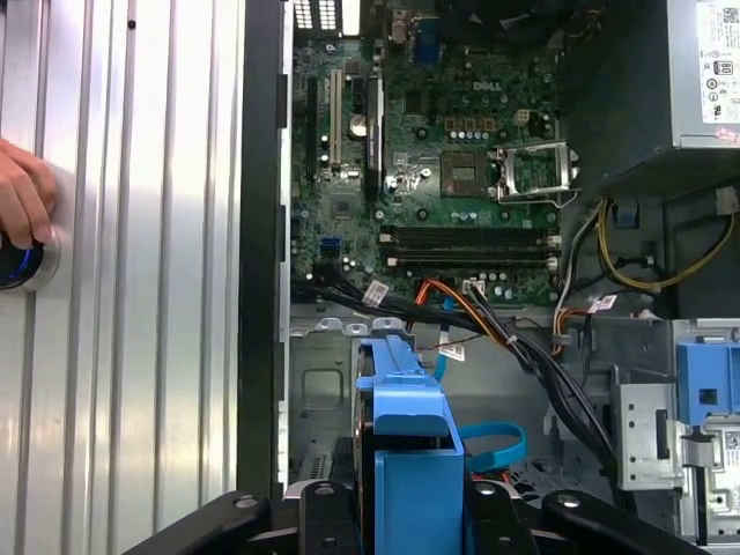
how much deeper in the frame is the blue-lit button seen at (21, 260) than point (702, 350)
Use metres. No need to be exact. Just the number. 0.13
How much distance separates the camera from point (711, 295) in metres? No need to be exact. Just the number. 0.36
Depth to point (493, 317), please. Use metres. No need to be exact. Just the number. 0.36
For this image, determine the depth of point (157, 22). Use metres. No need to be exact. Just the number. 0.44
What's the depth of point (718, 230) in this frame in metres? No need to be exact. Just the number. 0.36
Are the camera and point (698, 112) separated by more than 0.1 m? True or false? True.
What distance separates the blue-lit button seen at (21, 260) from point (493, 317) in metres? No need to be exact. Just the number. 0.40
